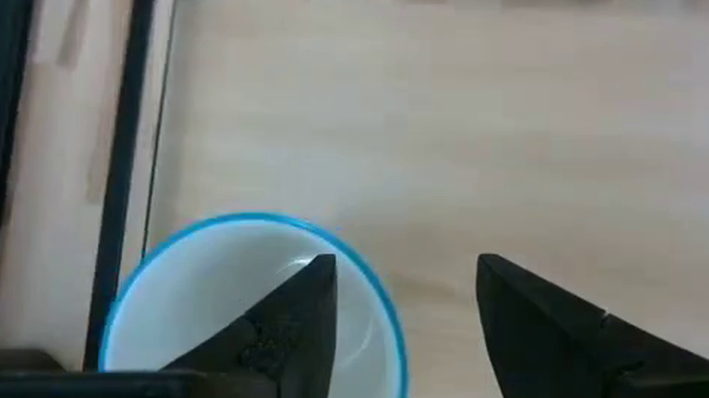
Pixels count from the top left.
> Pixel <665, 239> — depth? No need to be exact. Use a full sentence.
By my estimate, pixel <665, 239> is 22 centimeters from the camera.
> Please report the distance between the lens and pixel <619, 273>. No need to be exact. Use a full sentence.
The camera is separated from pixel <619, 273> by 22 centimeters.
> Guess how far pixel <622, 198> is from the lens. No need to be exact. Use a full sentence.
The depth at pixel <622, 198> is 22 centimeters.
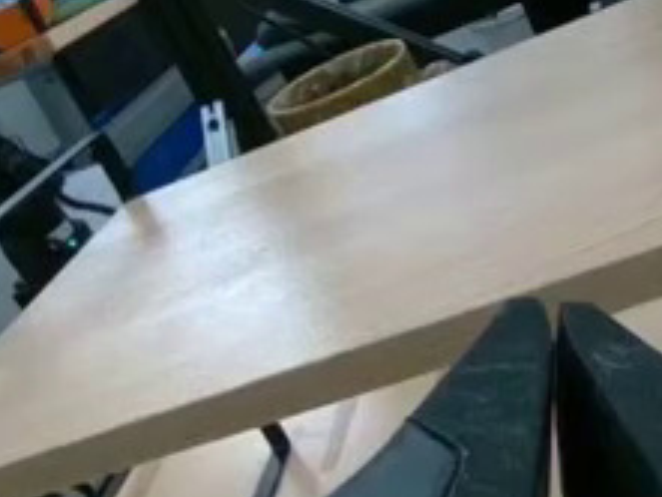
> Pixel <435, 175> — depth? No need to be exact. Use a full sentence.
By my estimate, pixel <435, 175> is 30 centimeters from the camera.
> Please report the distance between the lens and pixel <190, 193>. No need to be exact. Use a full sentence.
The camera is separated from pixel <190, 193> by 41 centimeters.
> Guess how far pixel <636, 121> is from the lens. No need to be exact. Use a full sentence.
The depth at pixel <636, 121> is 26 centimeters.
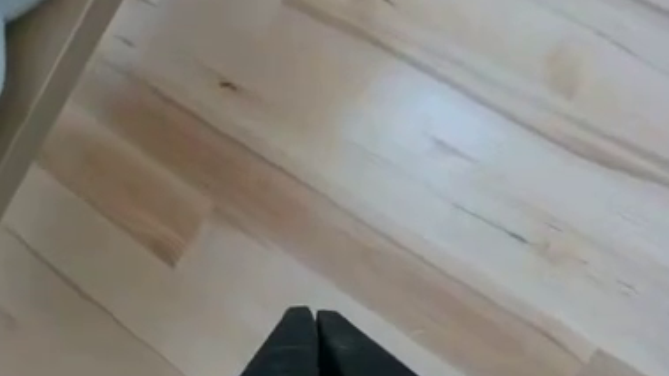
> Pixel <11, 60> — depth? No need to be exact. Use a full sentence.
By my estimate, pixel <11, 60> is 18 centimeters from the camera.
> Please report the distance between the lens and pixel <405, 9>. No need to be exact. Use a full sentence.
The camera is separated from pixel <405, 9> by 32 centimeters.
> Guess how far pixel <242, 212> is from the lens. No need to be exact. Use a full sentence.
The depth at pixel <242, 212> is 32 centimeters.
